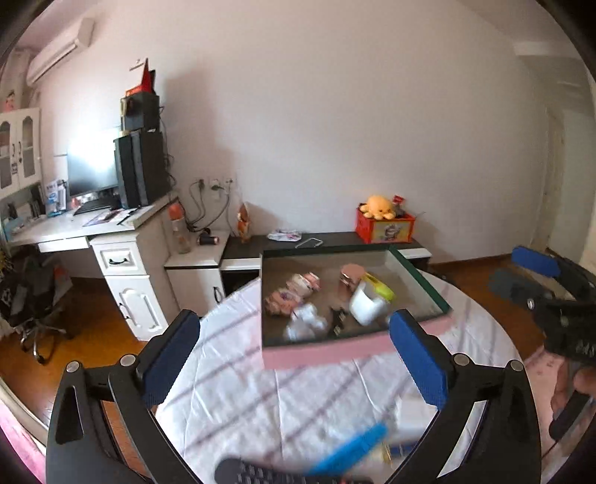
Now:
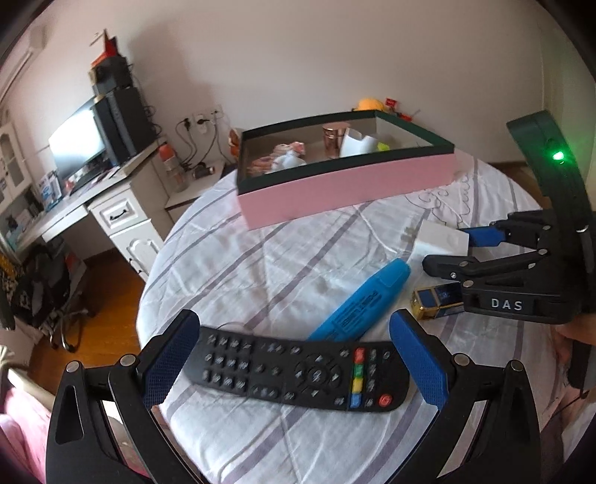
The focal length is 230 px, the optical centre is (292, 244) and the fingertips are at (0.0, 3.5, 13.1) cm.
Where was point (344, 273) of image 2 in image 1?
[340, 427]
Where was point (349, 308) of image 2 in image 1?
[340, 455]
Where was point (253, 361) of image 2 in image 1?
out of view
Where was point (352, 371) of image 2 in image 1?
out of view
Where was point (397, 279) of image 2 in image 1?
[376, 439]
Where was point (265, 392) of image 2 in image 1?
out of view
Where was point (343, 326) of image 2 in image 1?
[334, 467]
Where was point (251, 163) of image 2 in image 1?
[270, 295]
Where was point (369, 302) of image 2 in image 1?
[355, 453]
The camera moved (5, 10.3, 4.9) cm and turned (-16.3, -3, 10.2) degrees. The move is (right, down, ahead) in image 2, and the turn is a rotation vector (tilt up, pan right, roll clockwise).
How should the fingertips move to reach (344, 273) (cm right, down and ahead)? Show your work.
Same point in image 1: (340, 427)
Lens distortion: too large to triangulate
Depth by eye ≈ 18.3 cm
Right of the camera ≈ 4.3 cm
Down from the camera ≈ 2.4 cm
From the fingertips = (right, down, depth) - fingertips = (4.3, 2.4, 18.3) - (0.0, 3.5, 13.1) = (4.3, -1.1, 5.2) cm
Would closing now pinch that exact spot? no
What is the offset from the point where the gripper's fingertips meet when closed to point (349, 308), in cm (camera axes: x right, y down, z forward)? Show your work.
Same point in image 1: (340, 455)
Lens distortion: too large to triangulate
Depth by eye ≈ 14.7 cm
Right of the camera ≈ 3.9 cm
Down from the camera ≈ 4.3 cm
From the fingertips = (right, down, depth) - fingertips = (3.9, 4.3, 14.7) - (0.0, 3.5, 13.1) = (3.9, 0.8, 1.6) cm
Would closing now pinch that exact spot? maybe
